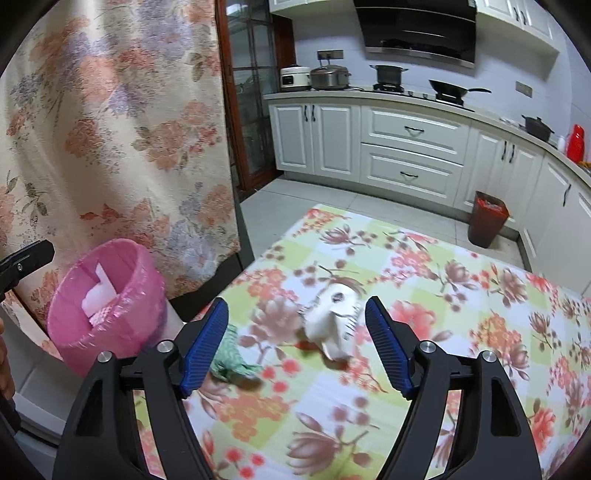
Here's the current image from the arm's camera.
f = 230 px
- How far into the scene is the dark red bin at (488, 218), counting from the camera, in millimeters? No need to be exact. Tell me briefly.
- Depth: 1011 millimetres.
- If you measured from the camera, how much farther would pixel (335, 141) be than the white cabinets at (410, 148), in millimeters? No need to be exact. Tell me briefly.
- Estimated 264 millimetres.
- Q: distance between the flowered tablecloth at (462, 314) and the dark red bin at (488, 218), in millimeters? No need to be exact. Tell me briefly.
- Straight line: 1232 millimetres.
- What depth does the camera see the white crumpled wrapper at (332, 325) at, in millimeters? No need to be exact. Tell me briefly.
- Estimated at 222 millimetres.
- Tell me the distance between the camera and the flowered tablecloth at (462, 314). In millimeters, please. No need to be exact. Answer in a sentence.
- It's about 240 millimetres away.
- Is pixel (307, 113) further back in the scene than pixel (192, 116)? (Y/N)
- Y
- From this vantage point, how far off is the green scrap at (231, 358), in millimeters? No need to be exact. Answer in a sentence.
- The green scrap at (231, 358) sits about 205 millimetres away.
